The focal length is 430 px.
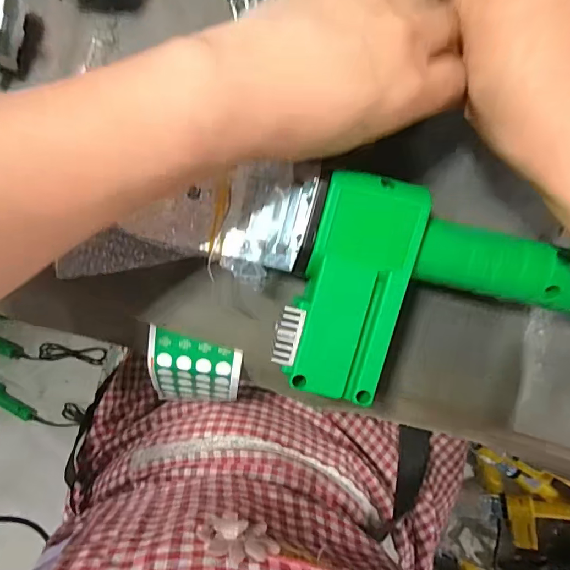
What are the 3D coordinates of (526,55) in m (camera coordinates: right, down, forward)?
(0.096, -0.091, 0.202)

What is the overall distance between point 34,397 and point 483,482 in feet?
3.770

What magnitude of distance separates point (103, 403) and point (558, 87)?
16.58 inches

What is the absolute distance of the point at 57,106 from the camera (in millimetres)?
157

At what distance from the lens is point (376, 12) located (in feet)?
0.620

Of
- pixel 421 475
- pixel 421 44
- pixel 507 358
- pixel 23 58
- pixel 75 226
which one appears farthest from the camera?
pixel 421 475

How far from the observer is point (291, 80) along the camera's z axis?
18.0 centimetres

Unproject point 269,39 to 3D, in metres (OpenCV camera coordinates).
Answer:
(-0.008, -0.094, 0.178)

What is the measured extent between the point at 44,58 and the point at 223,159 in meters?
0.160

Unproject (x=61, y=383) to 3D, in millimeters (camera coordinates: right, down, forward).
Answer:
(-557, 246, 986)

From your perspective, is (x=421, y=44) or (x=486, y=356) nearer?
(x=421, y=44)

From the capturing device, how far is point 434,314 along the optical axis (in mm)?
280

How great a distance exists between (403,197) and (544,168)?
0.057m

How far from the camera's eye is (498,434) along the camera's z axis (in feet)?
0.971

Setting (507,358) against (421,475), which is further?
(421,475)

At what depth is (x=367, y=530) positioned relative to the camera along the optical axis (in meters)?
0.316

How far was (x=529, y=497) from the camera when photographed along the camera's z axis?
99.4 cm

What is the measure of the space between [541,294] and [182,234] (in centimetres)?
18.9

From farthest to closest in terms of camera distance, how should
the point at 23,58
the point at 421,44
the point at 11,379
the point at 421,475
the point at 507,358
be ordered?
the point at 11,379
the point at 421,475
the point at 507,358
the point at 23,58
the point at 421,44

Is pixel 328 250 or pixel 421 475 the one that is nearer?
pixel 328 250

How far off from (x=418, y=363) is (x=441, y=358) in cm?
1.4

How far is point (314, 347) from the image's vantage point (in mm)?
226

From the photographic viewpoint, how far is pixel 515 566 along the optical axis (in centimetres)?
109.2
